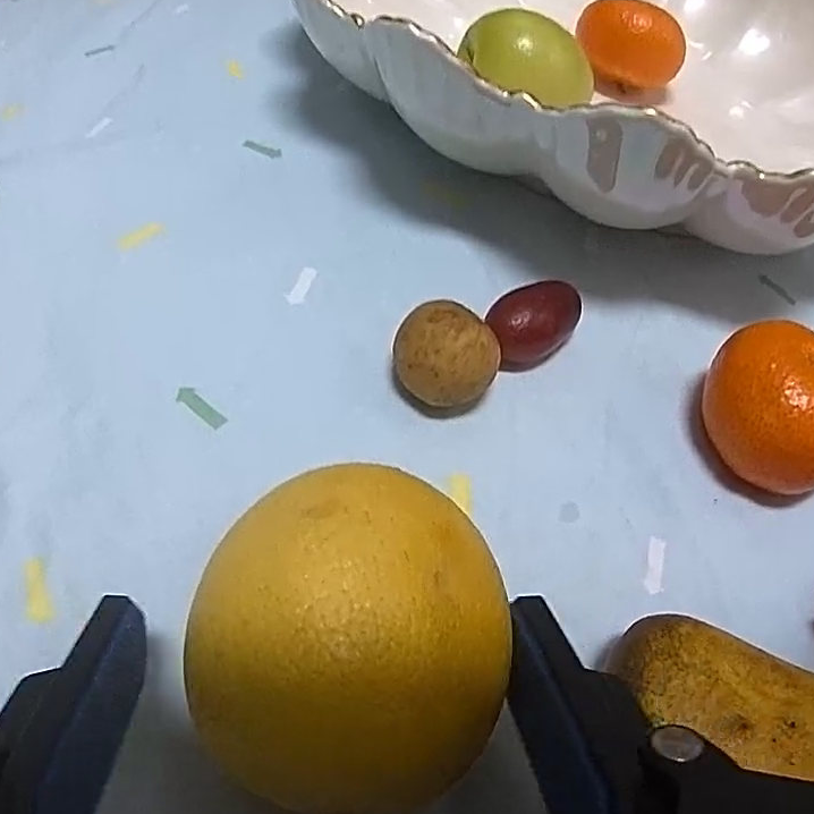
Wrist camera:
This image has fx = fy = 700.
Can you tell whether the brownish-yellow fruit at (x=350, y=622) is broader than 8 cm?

No.

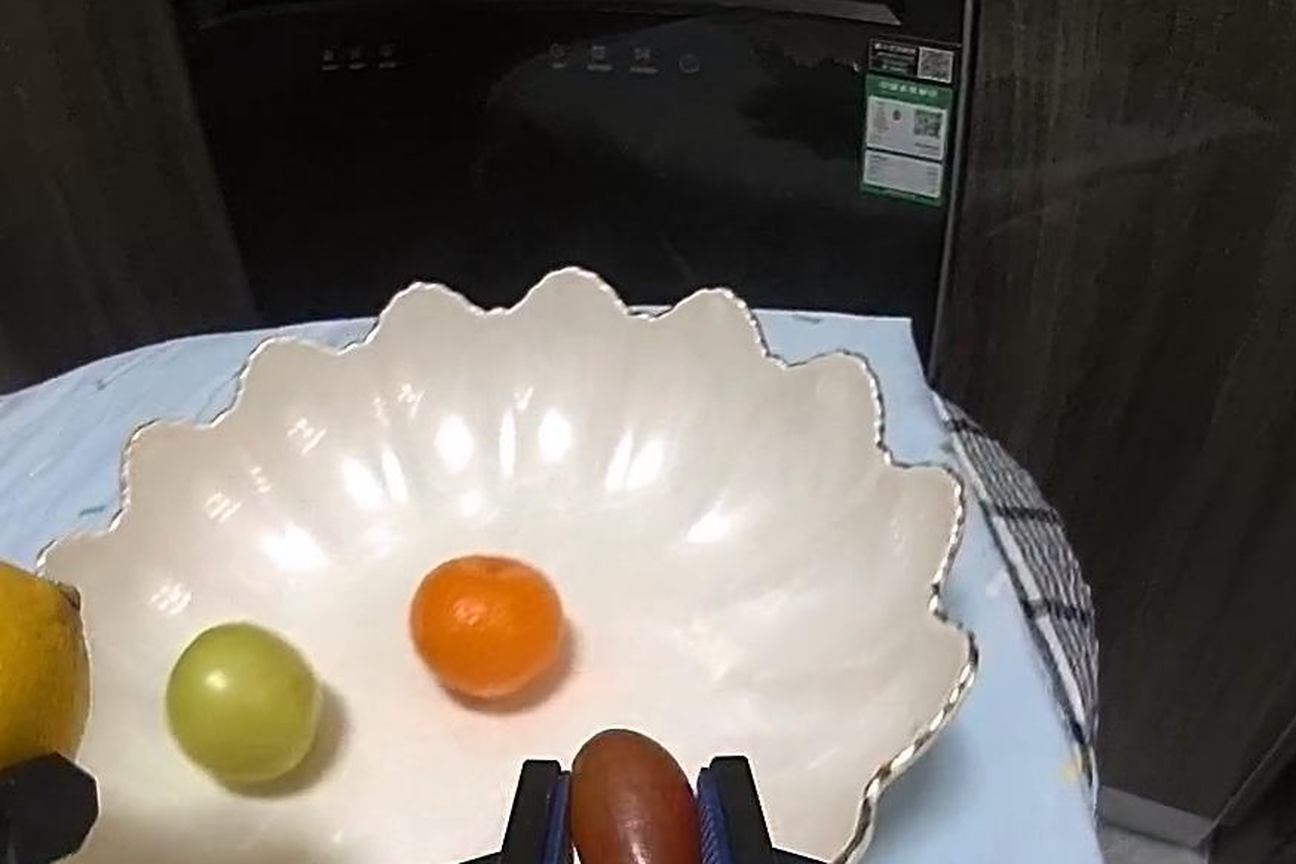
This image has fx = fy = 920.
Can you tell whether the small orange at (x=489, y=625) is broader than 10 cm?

No.

